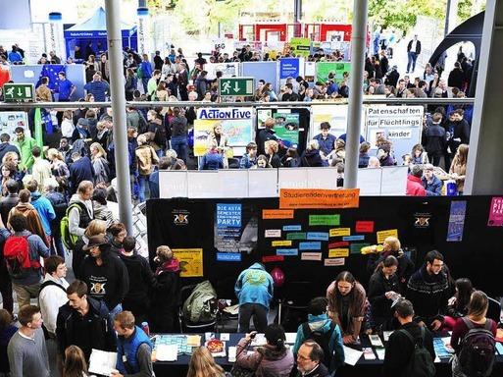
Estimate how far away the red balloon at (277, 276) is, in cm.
757.0
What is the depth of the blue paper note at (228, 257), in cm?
766.0
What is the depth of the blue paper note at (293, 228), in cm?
758.2
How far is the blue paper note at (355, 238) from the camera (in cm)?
765.2
